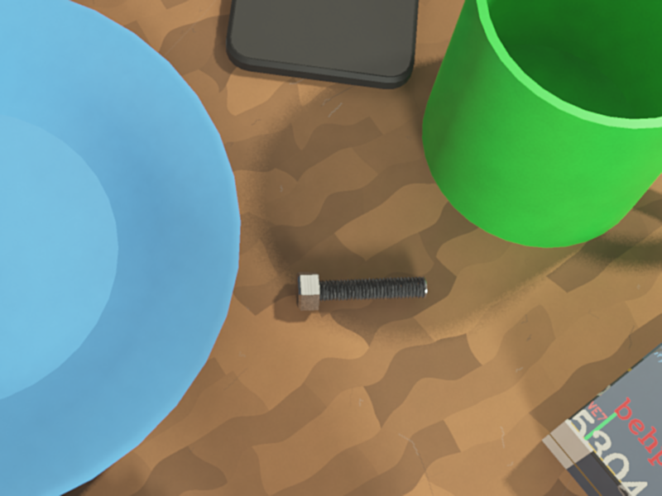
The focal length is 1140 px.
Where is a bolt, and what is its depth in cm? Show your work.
Location: (354, 289)
Opposite edges: (295, 291), (426, 291)
Apparent span = 426 - 295 = 131 px
Actual span ~ 4.7 cm
Depth = focal length * actual span / apparent span = 1140 * 4.7 / 131 = 40.9 cm
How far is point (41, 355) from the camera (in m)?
0.386
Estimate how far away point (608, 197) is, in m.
0.388
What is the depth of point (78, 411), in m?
0.371
